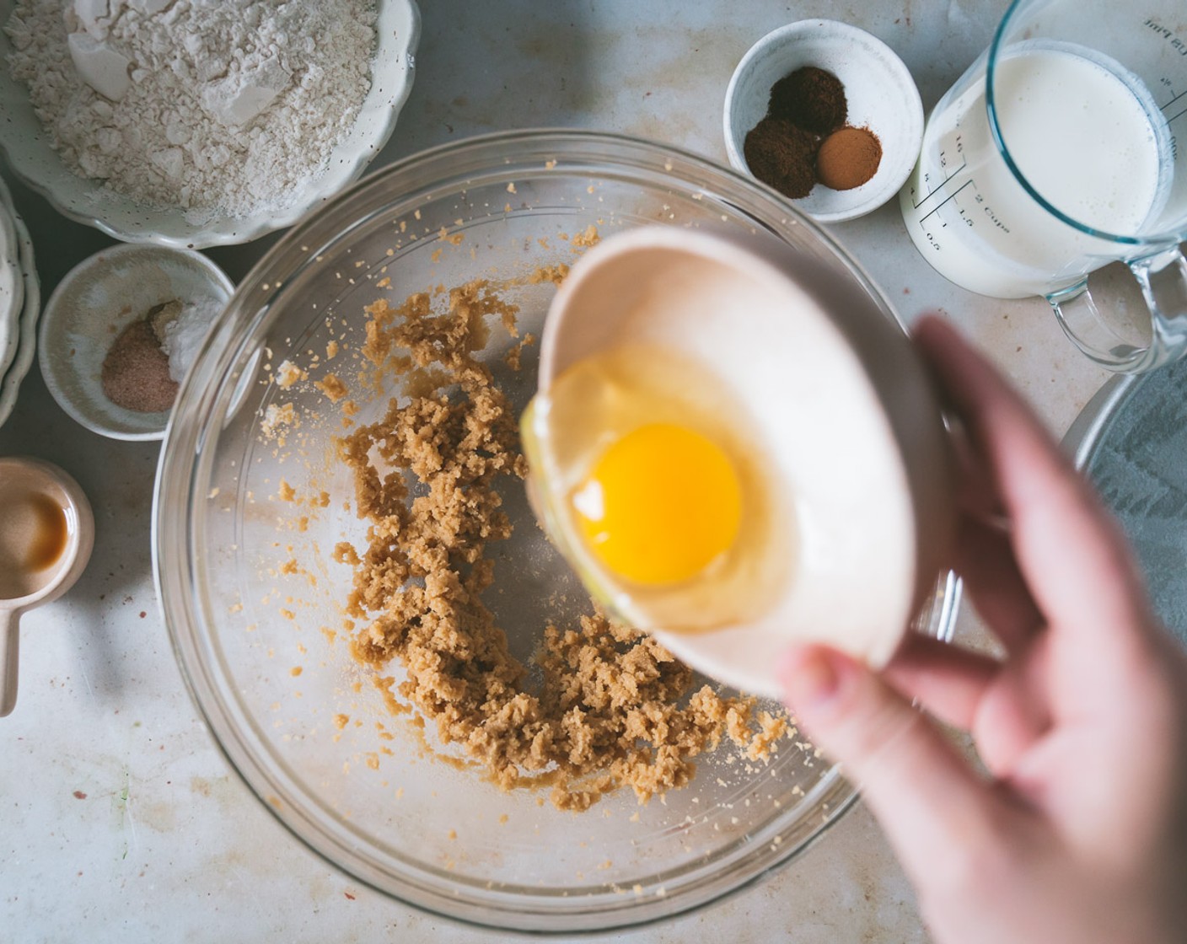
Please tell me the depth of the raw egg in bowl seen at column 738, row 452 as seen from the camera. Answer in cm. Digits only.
29.8
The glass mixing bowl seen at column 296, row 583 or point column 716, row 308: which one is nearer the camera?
point column 716, row 308
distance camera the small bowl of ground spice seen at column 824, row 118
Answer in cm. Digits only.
38.8
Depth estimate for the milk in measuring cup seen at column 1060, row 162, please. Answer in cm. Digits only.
35.5
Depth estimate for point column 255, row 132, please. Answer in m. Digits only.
0.376
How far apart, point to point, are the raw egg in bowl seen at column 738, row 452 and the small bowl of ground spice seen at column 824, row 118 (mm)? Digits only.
148
